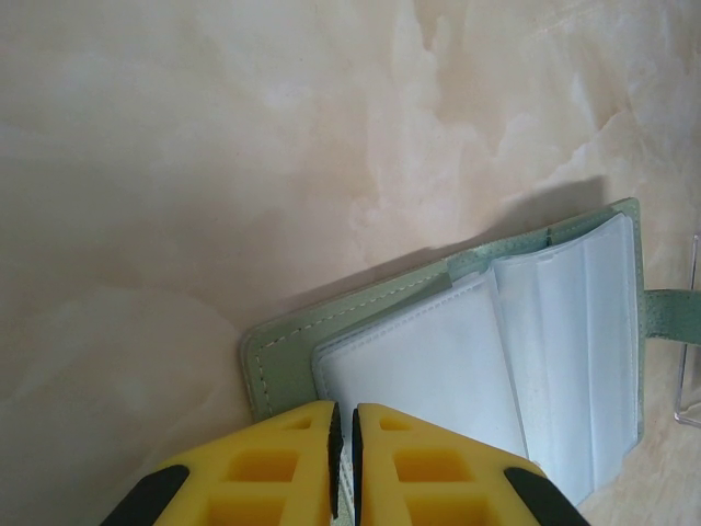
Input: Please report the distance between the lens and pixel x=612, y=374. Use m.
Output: Approximately 0.159 m.
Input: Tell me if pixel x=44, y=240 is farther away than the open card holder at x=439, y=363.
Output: Nope.
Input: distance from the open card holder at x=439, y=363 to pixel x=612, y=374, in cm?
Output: approx 9.0 cm
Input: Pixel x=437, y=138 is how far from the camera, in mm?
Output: Around 114 mm.
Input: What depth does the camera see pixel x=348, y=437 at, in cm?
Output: It's roughly 10.0 cm from the lens.
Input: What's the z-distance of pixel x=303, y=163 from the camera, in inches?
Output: Roughly 3.6 in.
